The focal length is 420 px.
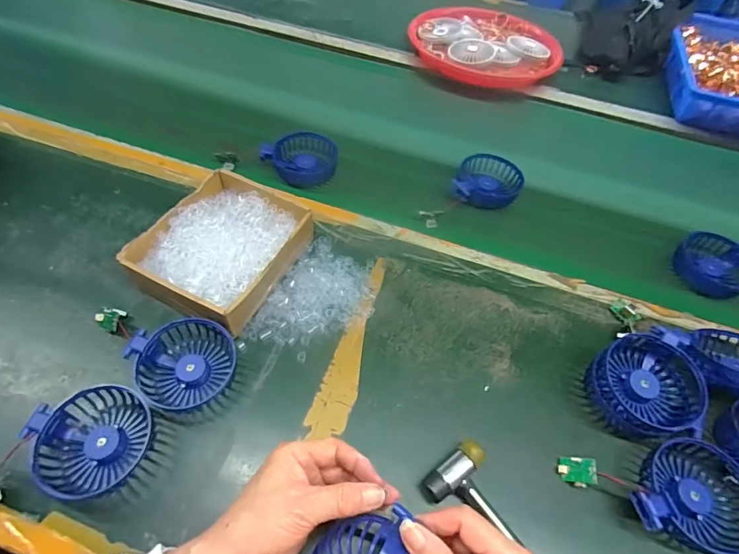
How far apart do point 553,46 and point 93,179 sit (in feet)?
2.700

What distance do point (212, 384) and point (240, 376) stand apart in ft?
0.090

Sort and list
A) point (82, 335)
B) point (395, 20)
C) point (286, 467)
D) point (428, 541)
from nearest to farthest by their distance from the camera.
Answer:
1. point (428, 541)
2. point (286, 467)
3. point (82, 335)
4. point (395, 20)

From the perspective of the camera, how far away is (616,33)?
0.800m

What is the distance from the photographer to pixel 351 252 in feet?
1.674

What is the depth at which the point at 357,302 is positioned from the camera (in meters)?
0.467

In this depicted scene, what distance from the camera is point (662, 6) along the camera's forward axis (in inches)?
32.42

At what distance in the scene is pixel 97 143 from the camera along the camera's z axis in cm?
57.8

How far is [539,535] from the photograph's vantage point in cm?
36.2

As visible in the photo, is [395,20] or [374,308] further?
[395,20]

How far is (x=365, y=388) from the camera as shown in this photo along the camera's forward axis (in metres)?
0.420

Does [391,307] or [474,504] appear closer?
[474,504]

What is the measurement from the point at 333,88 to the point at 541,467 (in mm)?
662

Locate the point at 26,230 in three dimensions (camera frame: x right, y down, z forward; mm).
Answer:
(-408, -56, 487)

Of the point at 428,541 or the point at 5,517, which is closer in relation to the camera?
the point at 428,541

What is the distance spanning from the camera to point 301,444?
0.319m

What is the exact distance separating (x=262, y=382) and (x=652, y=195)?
0.715m

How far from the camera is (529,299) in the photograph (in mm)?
494

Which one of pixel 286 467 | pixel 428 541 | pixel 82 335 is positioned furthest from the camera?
pixel 82 335

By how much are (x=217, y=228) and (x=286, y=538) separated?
312mm

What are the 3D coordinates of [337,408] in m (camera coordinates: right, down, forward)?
(-0.031, 0.128, 0.406)

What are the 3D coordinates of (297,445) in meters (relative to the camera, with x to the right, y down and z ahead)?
(-0.055, 0.128, 0.317)

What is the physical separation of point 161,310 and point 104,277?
3.14 inches
